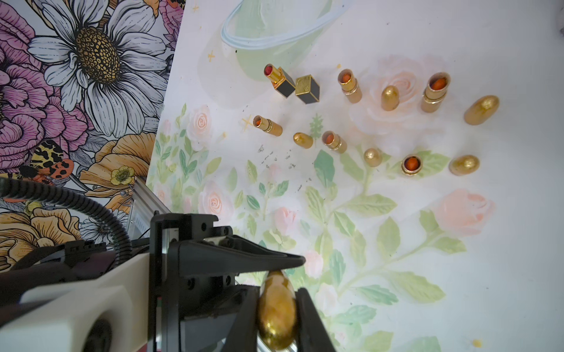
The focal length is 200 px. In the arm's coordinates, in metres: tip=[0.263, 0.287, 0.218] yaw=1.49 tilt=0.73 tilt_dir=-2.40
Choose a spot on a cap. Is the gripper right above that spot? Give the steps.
Cap: pixel (276, 313)
Where the gripper would land: (278, 296)
Error right in the image ≈ 0.006 m
Error up in the image ≈ -0.001 m
Image right, in the arm's axes = (cos(yaw), sin(yaw)) = (cos(1.49), sin(1.49)) = (0.081, 0.997)
Image up, in the arm's axes = (-sin(yaw), cos(yaw)) = (-0.997, 0.081)
Move = error right × image right + error up × image up = 0.006 × (0.081, 0.997) + (-0.001) × (-0.997, 0.081) = (0.001, 0.006) m
Target = tip + move = (0.263, 0.287) + (0.001, 0.006) = (0.264, 0.293) m
Length of the move = √(0.001² + 0.006²) = 0.006 m
Lined up (within 0.02 m)? 0.006 < 0.02, so yes
